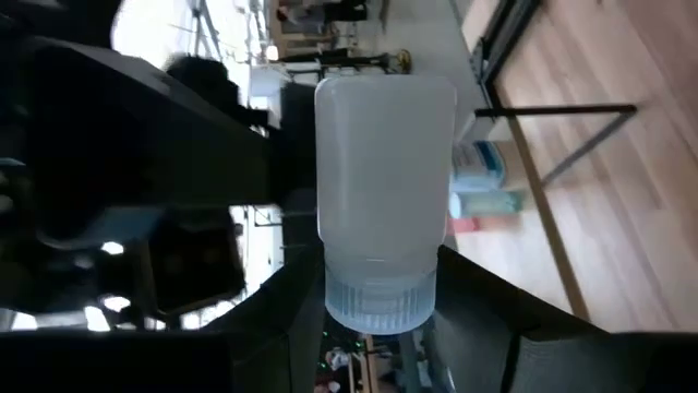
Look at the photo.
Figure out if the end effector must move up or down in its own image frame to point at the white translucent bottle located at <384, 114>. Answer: up
